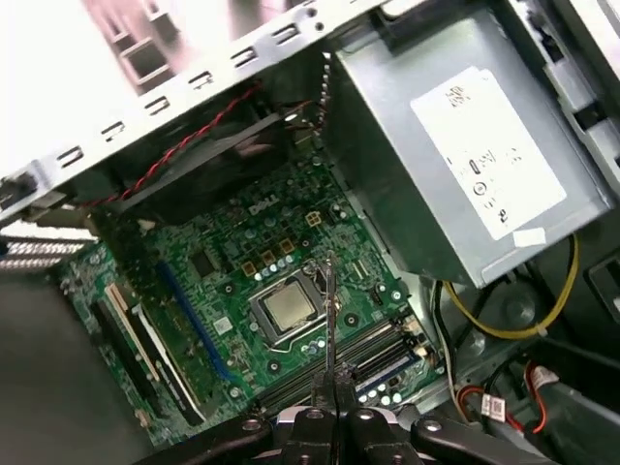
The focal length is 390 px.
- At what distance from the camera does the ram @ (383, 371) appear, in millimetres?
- Roughly 307 millimetres from the viewpoint.
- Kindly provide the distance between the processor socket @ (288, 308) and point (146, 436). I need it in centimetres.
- roughly 15.9 centimetres
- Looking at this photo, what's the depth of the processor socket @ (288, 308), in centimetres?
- About 31.8 centimetres from the camera.
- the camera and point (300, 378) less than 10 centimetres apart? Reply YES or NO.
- NO
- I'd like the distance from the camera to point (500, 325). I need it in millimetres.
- Its depth is about 337 millimetres.
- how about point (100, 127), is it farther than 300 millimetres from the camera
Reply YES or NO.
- NO
